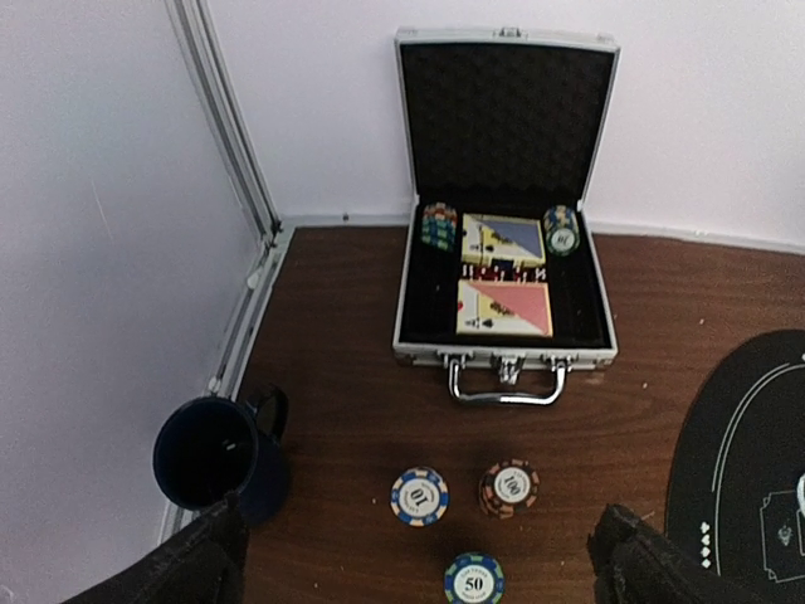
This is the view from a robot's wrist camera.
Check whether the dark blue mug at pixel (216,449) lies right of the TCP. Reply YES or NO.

NO

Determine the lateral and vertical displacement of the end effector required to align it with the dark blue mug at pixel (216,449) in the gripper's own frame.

Left by 17.6 centimeters, down by 15.9 centimeters

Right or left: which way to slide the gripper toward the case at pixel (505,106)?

Right

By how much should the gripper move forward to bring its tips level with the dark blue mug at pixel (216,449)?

~19.0 centimeters

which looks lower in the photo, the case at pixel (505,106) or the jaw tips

The jaw tips

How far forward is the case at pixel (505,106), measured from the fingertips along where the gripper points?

~36.3 centimeters

